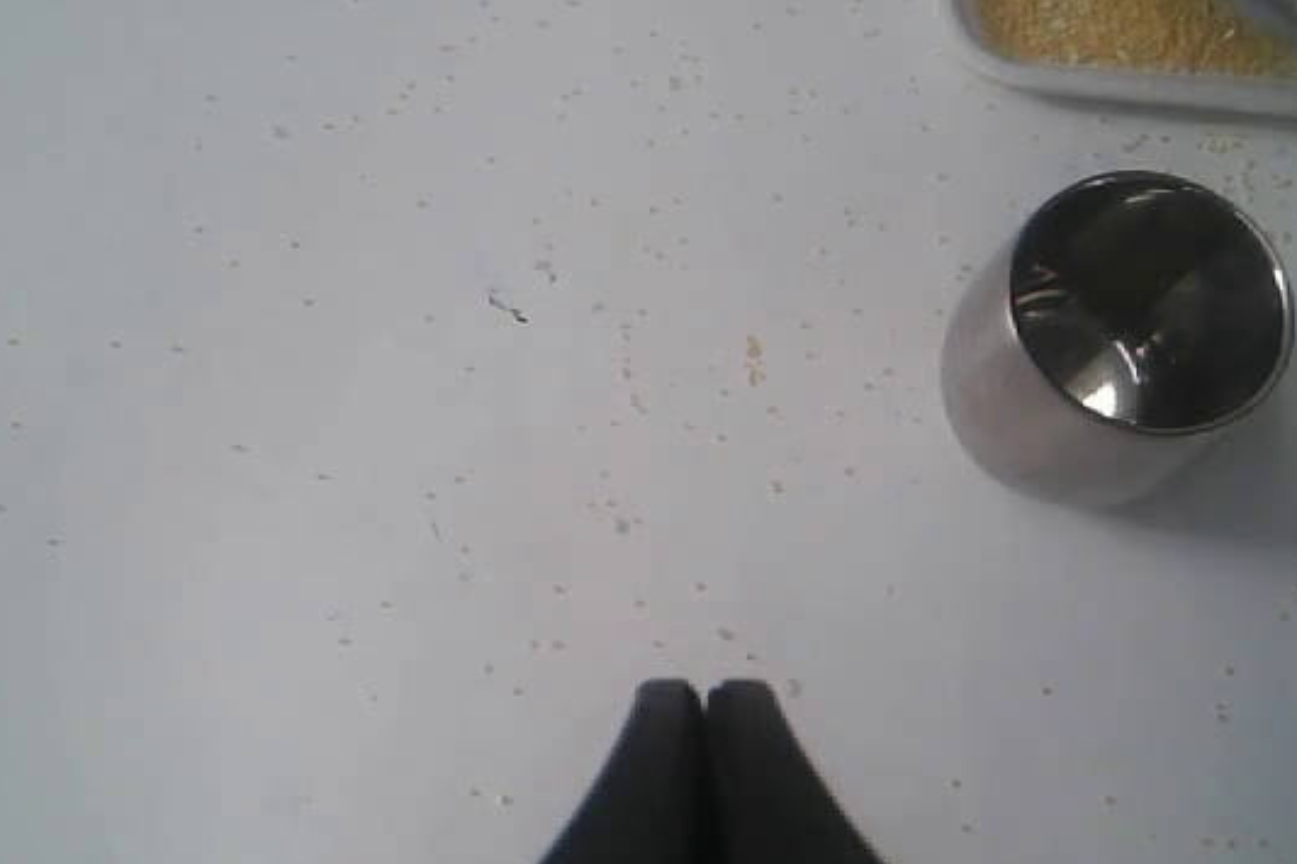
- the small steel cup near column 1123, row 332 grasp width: 9 centimetres
